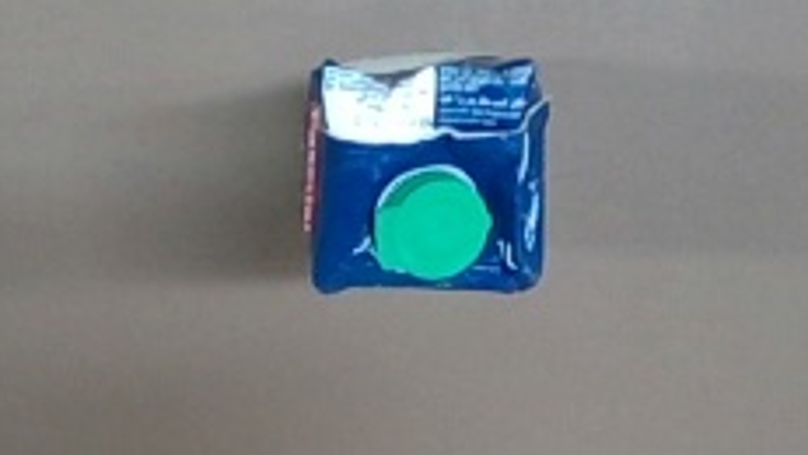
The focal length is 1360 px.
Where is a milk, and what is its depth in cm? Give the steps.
Position in the image: (431, 176)
Endpoints: (309, 173), (543, 173)
Apparent span = 543 - 309 = 234 px
Actual span ≈ 7.0 cm
Depth = focal length · actual span / apparent span = 1360 · 7.0 / 234 = 40.7 cm
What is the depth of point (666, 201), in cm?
59.8
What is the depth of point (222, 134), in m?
0.59
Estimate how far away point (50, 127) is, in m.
0.59
